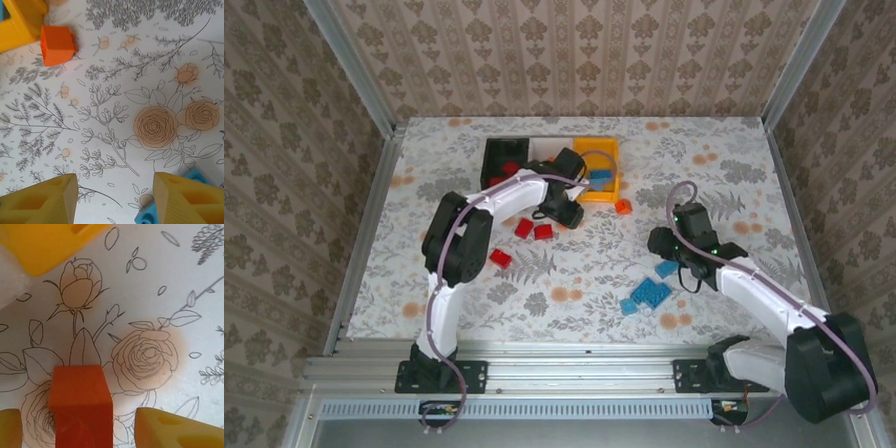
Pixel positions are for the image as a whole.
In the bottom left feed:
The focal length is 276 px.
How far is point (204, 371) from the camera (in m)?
0.111
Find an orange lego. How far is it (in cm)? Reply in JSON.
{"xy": [80, 393], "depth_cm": 8.8}
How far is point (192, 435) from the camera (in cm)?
7.1
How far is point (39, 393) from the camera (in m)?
0.112
